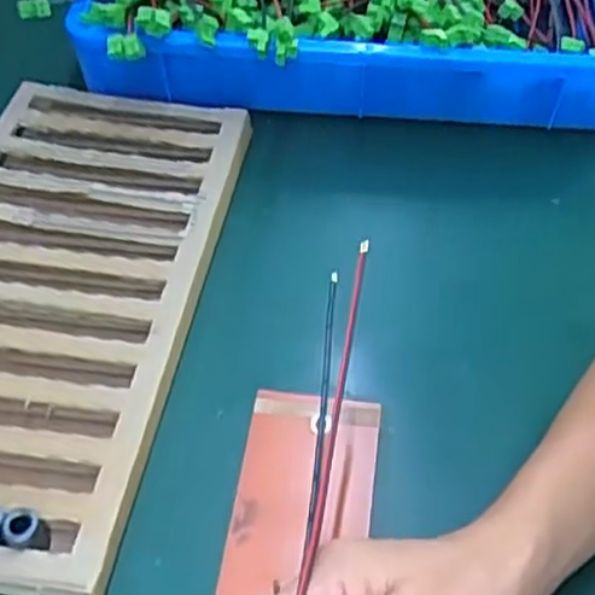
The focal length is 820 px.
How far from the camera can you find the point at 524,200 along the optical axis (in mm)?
588

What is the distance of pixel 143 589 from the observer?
0.418 m

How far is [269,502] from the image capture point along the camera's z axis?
0.435 m

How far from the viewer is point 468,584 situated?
33.9 cm

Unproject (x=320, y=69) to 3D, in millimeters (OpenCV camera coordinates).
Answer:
(16, -159, 565)

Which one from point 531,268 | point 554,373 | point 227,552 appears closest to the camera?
point 227,552

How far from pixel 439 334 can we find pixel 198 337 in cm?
15.1

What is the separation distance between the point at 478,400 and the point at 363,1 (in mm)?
304

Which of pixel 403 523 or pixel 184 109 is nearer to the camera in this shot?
pixel 403 523

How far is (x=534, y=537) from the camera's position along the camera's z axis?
1.202ft

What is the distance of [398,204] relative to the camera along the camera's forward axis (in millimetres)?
589

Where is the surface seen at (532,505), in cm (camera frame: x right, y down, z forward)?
(10.8, 9.5, 37.7)

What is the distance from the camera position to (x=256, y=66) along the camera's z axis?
571 millimetres

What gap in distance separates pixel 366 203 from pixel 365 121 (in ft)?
0.249

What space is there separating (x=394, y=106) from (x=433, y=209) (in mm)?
85

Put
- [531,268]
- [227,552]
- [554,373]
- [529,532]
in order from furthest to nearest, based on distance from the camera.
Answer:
[531,268] > [554,373] > [227,552] > [529,532]

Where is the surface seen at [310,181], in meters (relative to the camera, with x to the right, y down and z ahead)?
(0.010, -0.086, 0.604)

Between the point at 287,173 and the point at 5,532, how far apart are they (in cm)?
31.3

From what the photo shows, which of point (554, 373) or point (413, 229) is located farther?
point (413, 229)

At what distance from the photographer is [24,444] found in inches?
17.41

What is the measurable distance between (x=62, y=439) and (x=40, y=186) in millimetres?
192

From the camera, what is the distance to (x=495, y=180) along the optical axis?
59.9 centimetres

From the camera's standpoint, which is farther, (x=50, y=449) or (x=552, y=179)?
(x=552, y=179)
